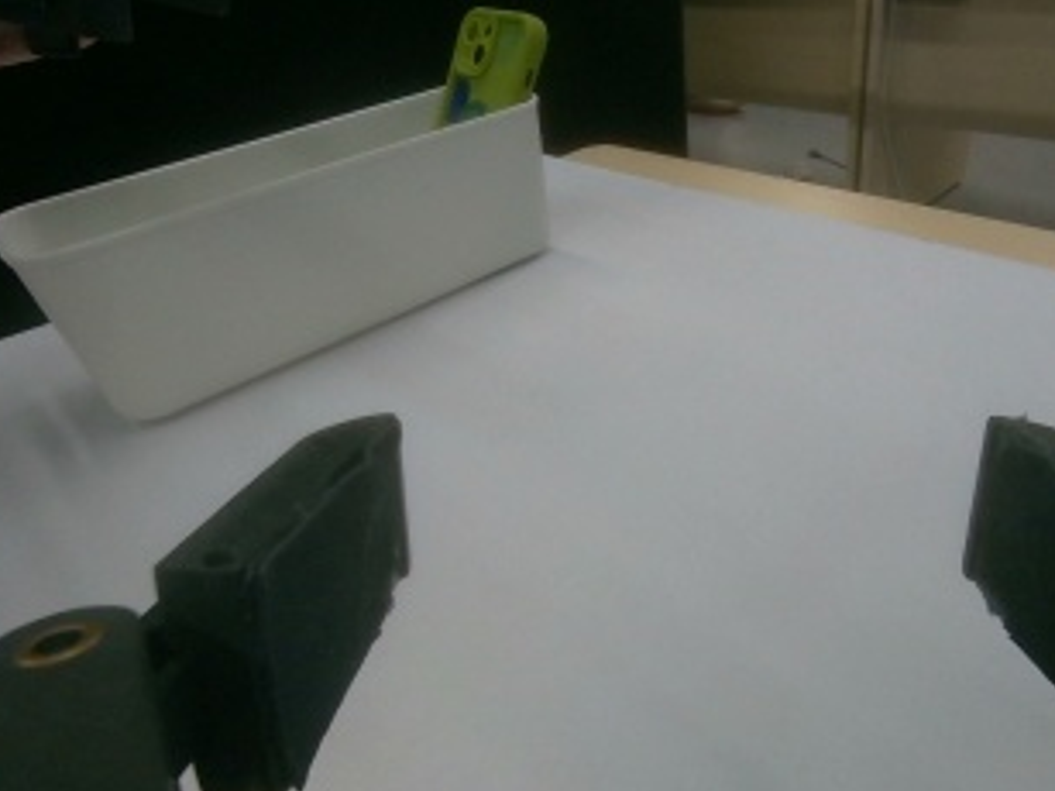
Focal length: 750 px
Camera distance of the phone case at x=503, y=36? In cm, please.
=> 44
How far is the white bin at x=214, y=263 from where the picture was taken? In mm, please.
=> 351
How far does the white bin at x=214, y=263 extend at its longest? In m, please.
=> 0.25
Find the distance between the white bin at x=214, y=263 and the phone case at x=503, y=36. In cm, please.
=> 21
